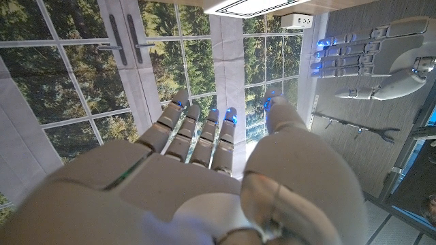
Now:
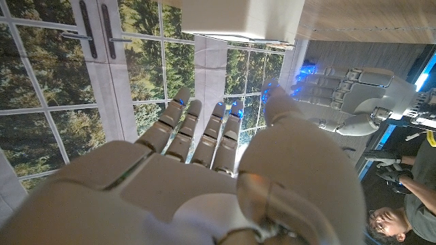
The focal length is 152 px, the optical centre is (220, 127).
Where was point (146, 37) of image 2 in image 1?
[166, 38]
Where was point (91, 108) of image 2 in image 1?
[126, 112]
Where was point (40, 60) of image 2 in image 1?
[83, 74]
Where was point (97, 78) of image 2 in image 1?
[128, 84]
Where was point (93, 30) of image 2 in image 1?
[122, 40]
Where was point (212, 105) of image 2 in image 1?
[234, 97]
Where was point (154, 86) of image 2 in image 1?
[178, 85]
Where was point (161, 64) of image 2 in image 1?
[182, 62]
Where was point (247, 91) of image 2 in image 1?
[268, 79]
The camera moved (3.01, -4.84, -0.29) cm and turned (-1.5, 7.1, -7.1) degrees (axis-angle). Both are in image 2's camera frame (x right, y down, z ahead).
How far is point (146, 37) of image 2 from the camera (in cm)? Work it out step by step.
In image 1: (166, 38)
Lens distortion: small, but non-square pixels can throw off triangulation
Estimated depth: about 48.2 cm
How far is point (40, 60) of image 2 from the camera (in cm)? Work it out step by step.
In image 1: (83, 74)
Lens distortion: small, but non-square pixels can throw off triangulation
Estimated depth: about 38.8 cm
